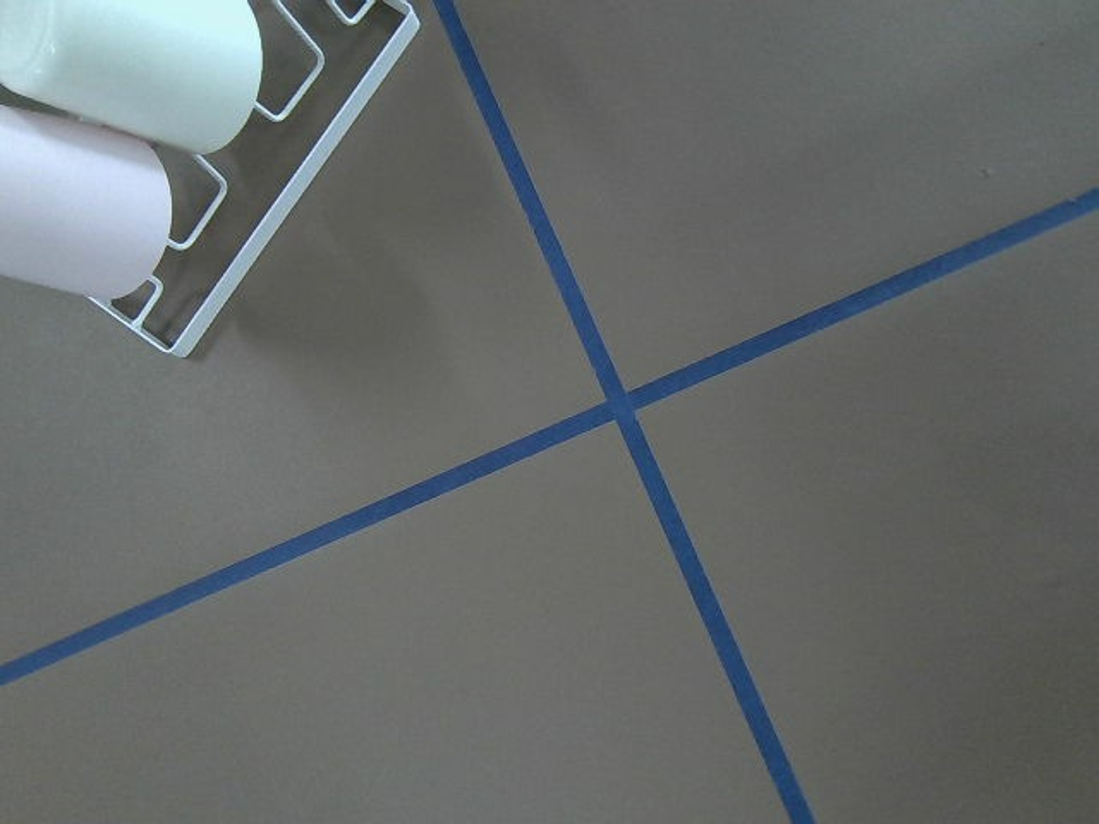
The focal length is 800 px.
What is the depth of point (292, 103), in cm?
43.2
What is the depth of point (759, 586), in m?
0.378
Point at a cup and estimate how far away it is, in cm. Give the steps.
Pixel: (86, 196)
Edges: (62, 289), (93, 125)
Size in the image = √((93 − 62)² + (289 − 125)²) = 167 px
Physical size ≈ 6.8 cm
Depth = focal length × physical size / size in the image = 800 × 6.8 / 167 = 32.6 cm
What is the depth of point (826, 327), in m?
0.386
